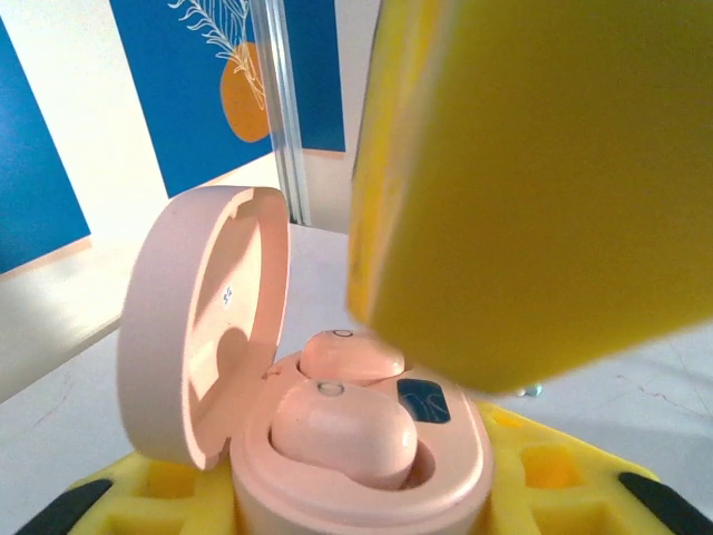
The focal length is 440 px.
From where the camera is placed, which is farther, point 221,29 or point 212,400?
point 221,29

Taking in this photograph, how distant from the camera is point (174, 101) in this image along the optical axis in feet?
2.061

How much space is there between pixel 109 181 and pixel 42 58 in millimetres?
150

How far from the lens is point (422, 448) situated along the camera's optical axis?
62 millimetres

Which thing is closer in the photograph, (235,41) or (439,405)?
(439,405)

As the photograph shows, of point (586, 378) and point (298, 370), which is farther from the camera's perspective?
point (586, 378)

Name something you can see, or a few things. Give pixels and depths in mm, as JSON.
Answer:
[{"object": "table", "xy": [657, 412], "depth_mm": 417}]

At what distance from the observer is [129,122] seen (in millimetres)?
576

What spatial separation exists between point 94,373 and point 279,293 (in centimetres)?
52.6

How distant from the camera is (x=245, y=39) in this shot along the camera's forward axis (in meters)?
0.724

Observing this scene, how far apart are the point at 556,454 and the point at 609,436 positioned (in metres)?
0.406

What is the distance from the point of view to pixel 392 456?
0.057 m

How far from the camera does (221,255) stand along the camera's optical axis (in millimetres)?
76

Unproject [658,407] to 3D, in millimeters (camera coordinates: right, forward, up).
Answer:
(293, 422, -138)

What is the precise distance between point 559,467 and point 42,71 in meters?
0.611

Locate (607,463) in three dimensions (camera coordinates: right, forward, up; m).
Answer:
(0.037, 0.064, -0.029)

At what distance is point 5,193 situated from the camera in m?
0.469

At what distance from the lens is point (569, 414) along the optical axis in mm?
422
